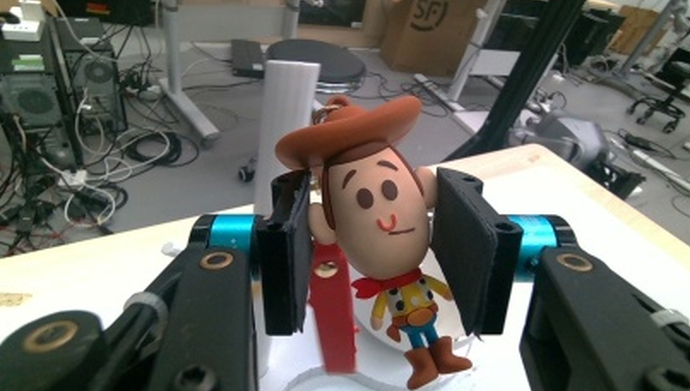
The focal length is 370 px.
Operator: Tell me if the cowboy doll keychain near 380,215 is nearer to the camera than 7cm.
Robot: No.
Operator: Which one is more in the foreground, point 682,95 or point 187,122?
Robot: point 187,122
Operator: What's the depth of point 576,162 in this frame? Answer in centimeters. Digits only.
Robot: 189
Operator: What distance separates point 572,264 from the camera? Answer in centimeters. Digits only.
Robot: 7
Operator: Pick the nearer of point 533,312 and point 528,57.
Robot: point 533,312
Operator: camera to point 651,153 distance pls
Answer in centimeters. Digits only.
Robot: 262
